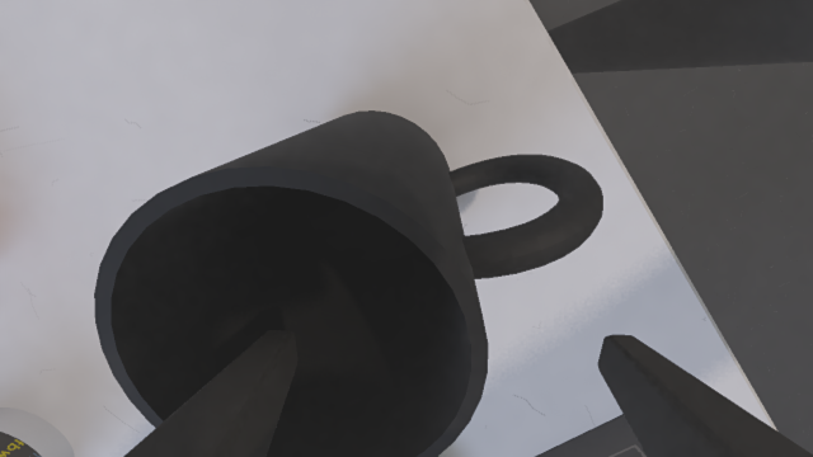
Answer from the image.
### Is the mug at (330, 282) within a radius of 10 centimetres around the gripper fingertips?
Yes.

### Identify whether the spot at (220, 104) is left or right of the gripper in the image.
Left.

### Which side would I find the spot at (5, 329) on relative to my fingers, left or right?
Left.

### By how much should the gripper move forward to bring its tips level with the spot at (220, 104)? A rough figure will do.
Approximately 10 centimetres.

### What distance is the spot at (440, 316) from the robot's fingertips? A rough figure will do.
Approximately 2 centimetres.

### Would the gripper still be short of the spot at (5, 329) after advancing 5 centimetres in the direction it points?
Yes.

